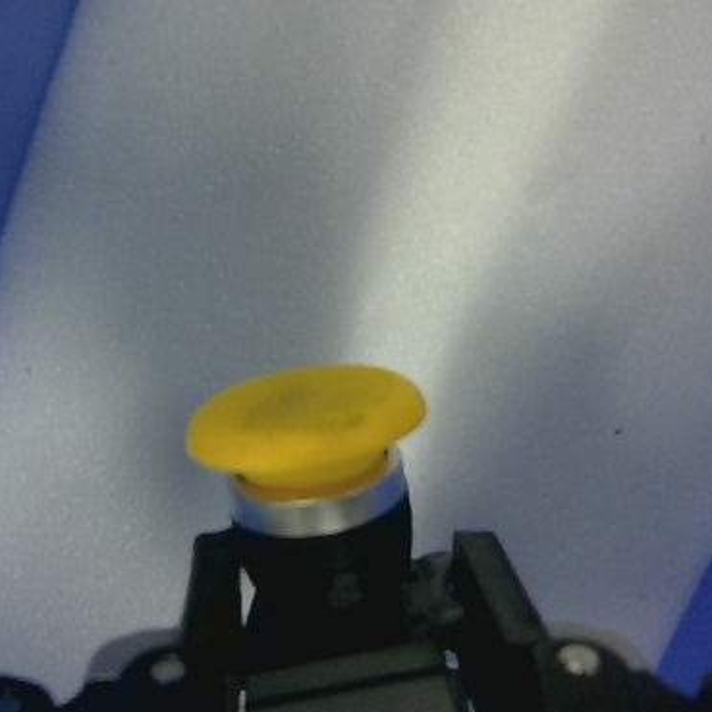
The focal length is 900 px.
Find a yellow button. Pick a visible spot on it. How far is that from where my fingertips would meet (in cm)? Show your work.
Where the fingertips would meet: pixel (346, 585), depth: about 16.0 cm
Yellow button: pixel (311, 431), depth: about 14.9 cm
Forward = object depth - fingertip depth = 14.9 - 16.0 = -1.1 cm
Right of the fingertips: about -0.7 cm
Down from the fingertips: about -3.0 cm
Straight-line distance = sqrt(forward^2 + right^2 + down^2) = sqrt((-1.1)^2 + (-0.7)^2 + (-3.0)^2) = 3.3 cm
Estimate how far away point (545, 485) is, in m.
0.201
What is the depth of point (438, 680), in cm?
13.4
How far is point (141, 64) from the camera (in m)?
0.190
